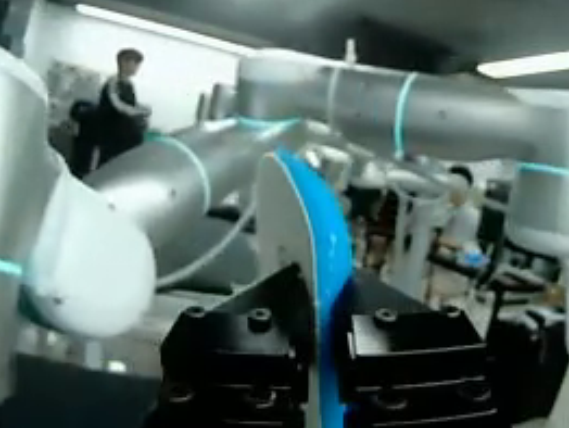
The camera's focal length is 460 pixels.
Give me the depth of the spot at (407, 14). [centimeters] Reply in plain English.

The spot at (407, 14) lies at roughly 397.3 centimeters from the camera.

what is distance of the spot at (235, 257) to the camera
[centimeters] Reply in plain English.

The camera sees the spot at (235, 257) at a depth of 180.9 centimeters.

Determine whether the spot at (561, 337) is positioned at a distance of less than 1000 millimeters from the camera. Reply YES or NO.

NO.

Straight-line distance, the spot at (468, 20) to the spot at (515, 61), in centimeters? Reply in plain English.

The spot at (515, 61) lies at a distance from the spot at (468, 20) of about 67.0 centimeters.

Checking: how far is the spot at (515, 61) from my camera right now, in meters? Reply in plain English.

The distance between the lens and the spot at (515, 61) is 3.919 meters.

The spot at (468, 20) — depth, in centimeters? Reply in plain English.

From where the picture was taken, the spot at (468, 20) is about 377.0 centimeters away.

